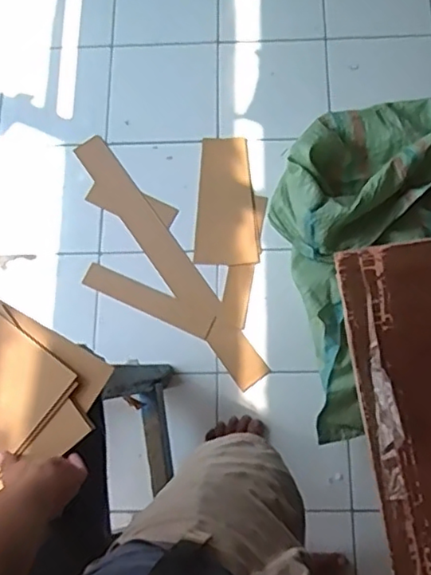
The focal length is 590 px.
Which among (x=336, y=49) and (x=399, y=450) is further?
(x=336, y=49)

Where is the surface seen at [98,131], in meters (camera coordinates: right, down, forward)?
(-0.325, -0.434, 1.635)

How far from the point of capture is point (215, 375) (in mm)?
1466

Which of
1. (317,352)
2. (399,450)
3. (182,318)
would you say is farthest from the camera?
(182,318)

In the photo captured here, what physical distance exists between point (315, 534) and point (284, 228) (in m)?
0.718

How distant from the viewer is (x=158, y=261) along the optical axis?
1546 millimetres

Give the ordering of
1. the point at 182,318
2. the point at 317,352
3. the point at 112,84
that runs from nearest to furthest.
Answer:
the point at 317,352, the point at 182,318, the point at 112,84

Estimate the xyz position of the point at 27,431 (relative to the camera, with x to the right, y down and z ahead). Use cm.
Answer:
(-25.8, 19.6, 85.6)

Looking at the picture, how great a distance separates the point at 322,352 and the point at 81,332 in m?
0.603

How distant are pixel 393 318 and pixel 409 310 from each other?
0.017 meters

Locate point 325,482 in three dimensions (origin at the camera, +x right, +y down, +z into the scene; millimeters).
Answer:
(252, 440, 1393)

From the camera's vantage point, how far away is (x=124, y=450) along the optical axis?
141.1 centimetres

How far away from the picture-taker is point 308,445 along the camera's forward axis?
4.579ft

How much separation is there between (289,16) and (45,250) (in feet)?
3.111

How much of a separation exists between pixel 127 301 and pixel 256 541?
3.170 feet

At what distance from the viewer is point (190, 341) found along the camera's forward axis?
1.493m

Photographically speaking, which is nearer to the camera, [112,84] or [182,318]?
[182,318]

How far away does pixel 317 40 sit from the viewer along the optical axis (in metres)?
1.607

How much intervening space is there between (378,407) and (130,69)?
1425 mm

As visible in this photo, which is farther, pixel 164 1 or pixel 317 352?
pixel 164 1

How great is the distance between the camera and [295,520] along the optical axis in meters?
0.770

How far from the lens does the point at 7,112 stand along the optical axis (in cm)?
166.8

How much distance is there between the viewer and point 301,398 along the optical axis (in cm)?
140.5
